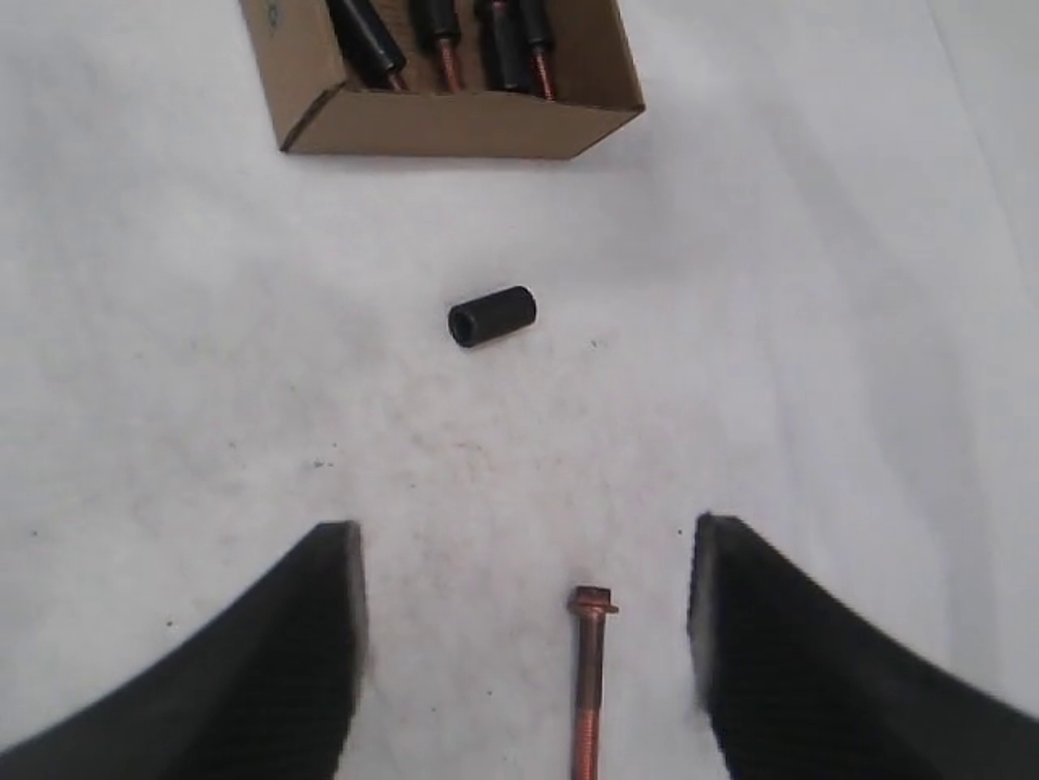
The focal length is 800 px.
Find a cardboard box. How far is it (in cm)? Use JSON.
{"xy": [456, 122], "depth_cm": 30.0}
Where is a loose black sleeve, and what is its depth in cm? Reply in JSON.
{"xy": [491, 317], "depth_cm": 30.9}
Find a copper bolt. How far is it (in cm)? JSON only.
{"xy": [588, 684], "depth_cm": 30.6}
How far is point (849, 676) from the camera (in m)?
0.075
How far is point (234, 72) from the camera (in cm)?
28.3
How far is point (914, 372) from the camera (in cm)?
50.5
